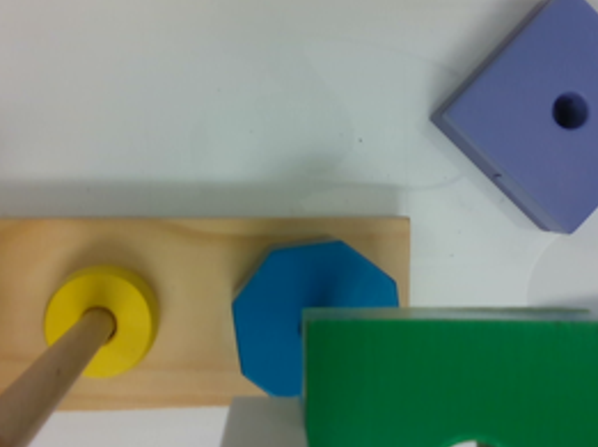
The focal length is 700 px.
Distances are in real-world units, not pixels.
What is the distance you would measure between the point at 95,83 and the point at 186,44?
0.046m

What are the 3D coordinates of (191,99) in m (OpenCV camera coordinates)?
(-0.051, -0.058, 0.331)

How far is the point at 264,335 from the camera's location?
11.40 inches

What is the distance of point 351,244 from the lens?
32.2 cm

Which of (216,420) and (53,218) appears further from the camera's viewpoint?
(216,420)

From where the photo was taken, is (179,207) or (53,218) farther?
(179,207)

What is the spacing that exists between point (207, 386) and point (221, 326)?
0.028 meters

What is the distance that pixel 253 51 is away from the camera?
33.2 centimetres

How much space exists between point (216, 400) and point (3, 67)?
0.181m

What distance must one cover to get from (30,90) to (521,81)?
0.729 feet

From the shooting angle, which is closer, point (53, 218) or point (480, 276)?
point (53, 218)

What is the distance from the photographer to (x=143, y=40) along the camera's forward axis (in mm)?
328

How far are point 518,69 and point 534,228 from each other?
0.080 meters

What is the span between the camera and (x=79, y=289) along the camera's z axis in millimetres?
292

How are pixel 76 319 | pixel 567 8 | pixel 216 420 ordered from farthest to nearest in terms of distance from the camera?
pixel 216 420, pixel 567 8, pixel 76 319

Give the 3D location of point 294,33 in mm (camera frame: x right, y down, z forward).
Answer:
(-2, -90, 334)

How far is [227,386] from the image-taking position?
322mm

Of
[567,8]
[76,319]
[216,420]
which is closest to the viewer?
[76,319]

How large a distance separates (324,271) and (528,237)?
0.119 m

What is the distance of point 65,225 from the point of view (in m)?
0.310

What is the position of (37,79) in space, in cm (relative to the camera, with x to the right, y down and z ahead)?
(-12.0, -6.6, 32.5)

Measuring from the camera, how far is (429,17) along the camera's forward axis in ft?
1.111

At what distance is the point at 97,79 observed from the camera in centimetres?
32.7
